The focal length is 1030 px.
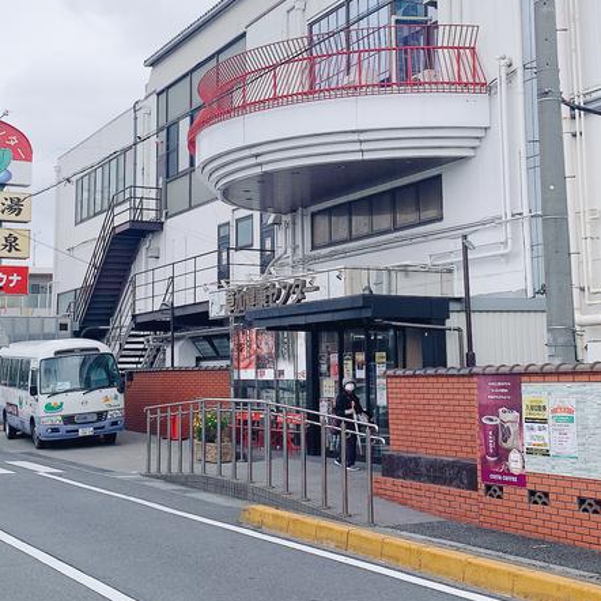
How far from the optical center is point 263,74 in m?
19.8

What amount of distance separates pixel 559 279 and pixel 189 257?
756 inches

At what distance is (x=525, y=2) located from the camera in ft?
57.1

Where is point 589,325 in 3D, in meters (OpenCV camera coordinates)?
(4.33, 0.36, 15.77)

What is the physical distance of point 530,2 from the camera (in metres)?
17.3

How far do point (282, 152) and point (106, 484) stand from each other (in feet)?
22.8

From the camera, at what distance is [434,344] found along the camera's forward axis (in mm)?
17525

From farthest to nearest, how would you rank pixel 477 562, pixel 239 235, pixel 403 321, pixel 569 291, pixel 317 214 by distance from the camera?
1. pixel 239 235
2. pixel 317 214
3. pixel 403 321
4. pixel 569 291
5. pixel 477 562

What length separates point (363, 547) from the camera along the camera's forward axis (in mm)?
10353

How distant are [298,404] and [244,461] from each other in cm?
286

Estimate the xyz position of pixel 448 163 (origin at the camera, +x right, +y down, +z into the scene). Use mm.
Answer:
(2753, -2558, 19197)

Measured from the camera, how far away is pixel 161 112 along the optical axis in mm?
33781

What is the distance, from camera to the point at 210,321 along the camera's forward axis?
28.4 m

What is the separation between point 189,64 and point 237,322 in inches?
482

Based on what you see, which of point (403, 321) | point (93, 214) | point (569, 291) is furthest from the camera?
point (93, 214)

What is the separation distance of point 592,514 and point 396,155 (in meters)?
9.98

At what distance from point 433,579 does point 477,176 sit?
10.7 metres

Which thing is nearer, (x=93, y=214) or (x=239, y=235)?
(x=239, y=235)

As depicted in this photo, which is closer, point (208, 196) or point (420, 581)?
point (420, 581)

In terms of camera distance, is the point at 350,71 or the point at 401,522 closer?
the point at 401,522

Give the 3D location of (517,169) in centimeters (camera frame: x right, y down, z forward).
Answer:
(371, -225, 1766)

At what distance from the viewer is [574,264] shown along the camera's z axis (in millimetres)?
16052

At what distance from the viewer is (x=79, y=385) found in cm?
2476
